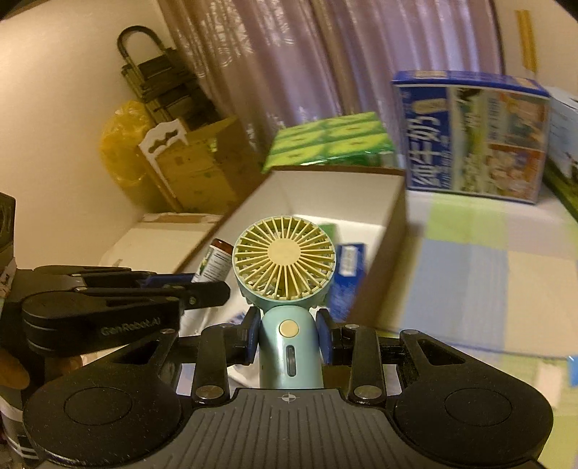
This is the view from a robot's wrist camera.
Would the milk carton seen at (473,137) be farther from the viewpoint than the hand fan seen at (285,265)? yep
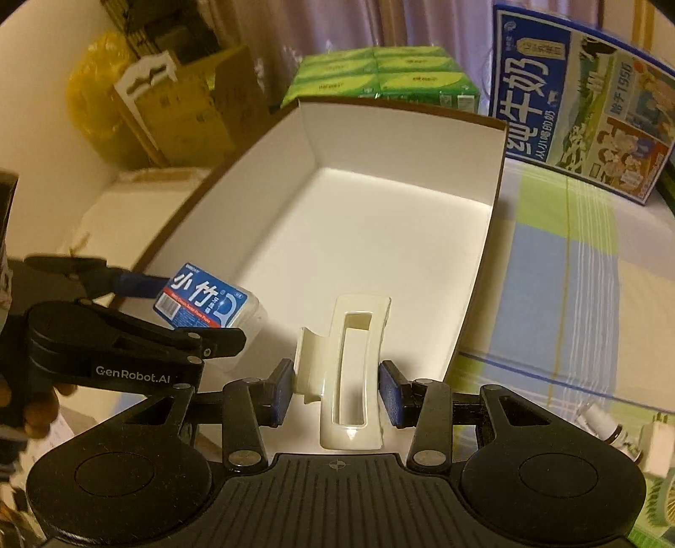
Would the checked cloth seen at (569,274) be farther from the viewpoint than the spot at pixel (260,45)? nope
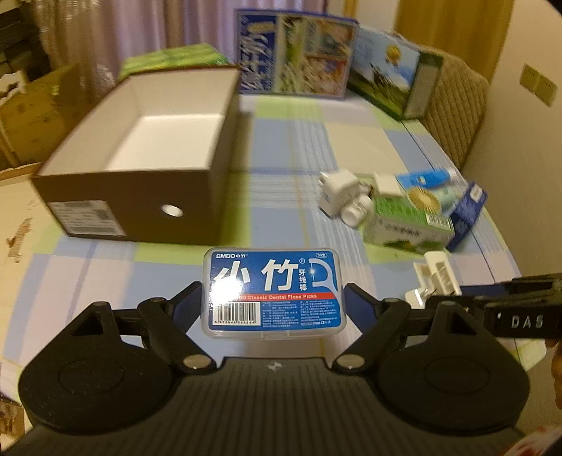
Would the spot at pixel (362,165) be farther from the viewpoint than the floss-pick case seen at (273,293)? yep
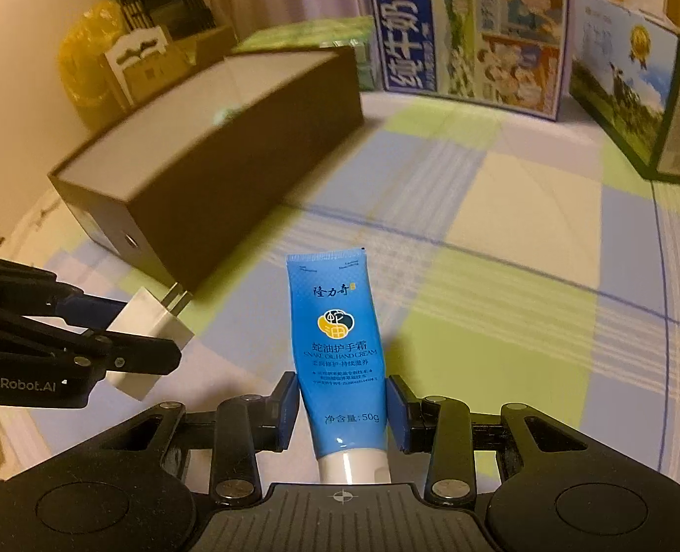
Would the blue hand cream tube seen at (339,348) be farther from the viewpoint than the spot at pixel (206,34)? nope
